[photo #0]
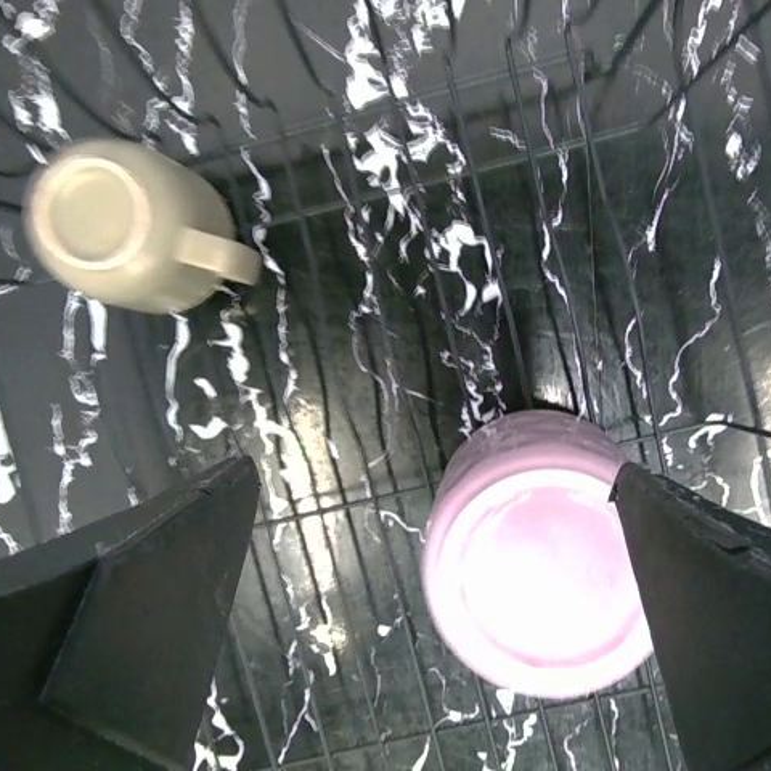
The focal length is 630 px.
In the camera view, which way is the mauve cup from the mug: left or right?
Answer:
Right.
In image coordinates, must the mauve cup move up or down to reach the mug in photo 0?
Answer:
Up.
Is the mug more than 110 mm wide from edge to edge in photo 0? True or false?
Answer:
False.
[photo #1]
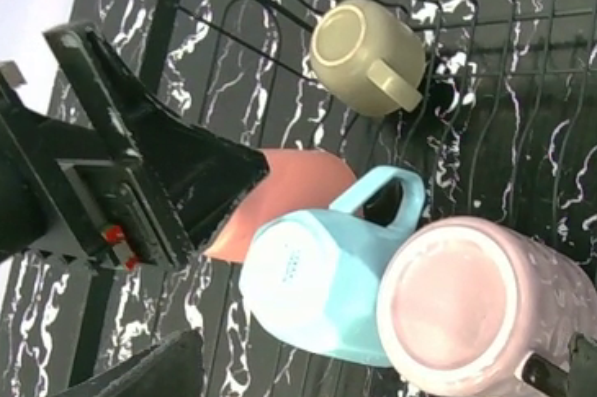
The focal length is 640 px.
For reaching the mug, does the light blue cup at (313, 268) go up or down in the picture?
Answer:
Up.
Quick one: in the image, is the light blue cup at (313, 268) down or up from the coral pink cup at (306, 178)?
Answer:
Down.
